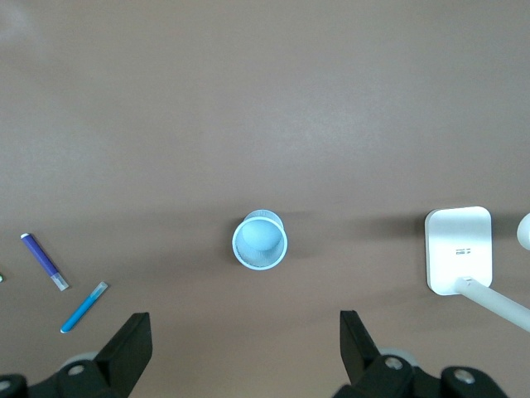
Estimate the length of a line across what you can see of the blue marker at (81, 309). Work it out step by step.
Actual size ≈ 13.5 cm
Edges: (62, 332), (105, 283)
Size in pixels = √((105 − 62)² + (332 − 283)²) = 65 px
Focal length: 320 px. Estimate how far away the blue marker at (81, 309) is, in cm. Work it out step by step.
Distance from the camera = focal length × actual size ÷ size in pixels = 320 × 13.5 ÷ 65 = 66.5 cm
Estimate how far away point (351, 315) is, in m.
0.138
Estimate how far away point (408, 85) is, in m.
0.574
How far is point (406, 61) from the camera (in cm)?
56.9
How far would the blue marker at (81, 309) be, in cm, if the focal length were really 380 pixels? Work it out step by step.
Distance from the camera = focal length × actual size ÷ size in pixels = 380 × 13.5 ÷ 65 = 78.9 cm
